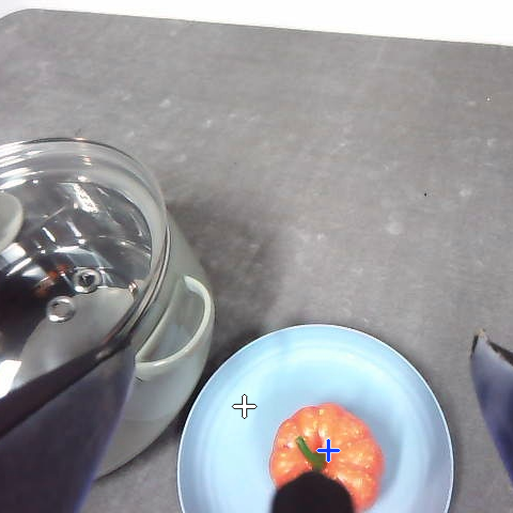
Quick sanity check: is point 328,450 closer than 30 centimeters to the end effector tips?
Yes.
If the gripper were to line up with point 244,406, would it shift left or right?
left
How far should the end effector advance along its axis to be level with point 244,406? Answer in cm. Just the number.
20.8
